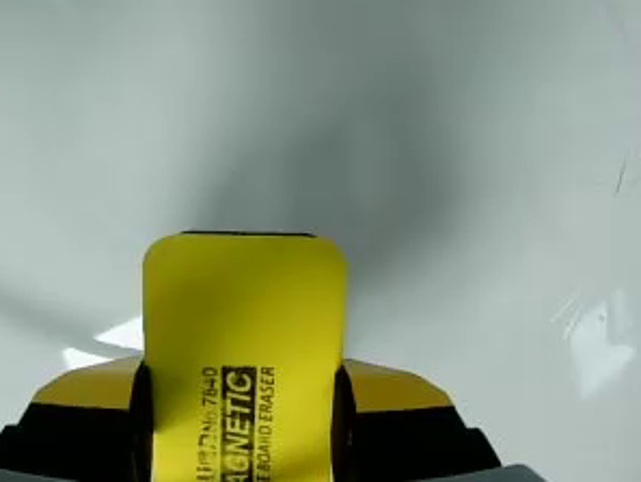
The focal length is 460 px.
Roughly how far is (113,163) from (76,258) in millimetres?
39

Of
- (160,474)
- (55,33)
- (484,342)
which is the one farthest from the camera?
(484,342)

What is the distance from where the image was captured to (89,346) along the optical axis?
15.8 centimetres

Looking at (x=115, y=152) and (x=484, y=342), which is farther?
(x=484, y=342)

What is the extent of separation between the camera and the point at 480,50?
0.175 metres

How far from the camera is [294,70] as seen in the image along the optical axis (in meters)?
0.162

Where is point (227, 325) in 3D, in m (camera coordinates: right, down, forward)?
(-0.020, 0.019, 0.099)

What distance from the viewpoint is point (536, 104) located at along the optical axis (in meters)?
0.183

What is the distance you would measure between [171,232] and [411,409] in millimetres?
111

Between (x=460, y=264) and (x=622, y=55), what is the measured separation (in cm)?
15.0

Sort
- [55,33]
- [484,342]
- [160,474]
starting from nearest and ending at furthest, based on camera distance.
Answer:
1. [160,474]
2. [55,33]
3. [484,342]

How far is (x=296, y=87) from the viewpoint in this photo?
0.163m

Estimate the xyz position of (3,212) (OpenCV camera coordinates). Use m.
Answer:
(-0.123, -0.007, 0.147)

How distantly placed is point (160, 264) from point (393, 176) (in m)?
0.104

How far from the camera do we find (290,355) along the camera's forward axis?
0.330 ft

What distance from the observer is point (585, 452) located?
8.29 inches

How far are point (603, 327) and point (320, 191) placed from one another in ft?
0.546

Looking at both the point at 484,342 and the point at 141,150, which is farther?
the point at 484,342

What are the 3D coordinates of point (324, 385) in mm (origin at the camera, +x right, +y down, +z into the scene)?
(2, 33, 101)

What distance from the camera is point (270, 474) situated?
0.328ft

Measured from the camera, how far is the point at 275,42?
0.160 m

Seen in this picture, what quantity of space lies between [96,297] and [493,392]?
174mm

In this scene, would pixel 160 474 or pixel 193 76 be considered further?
pixel 193 76
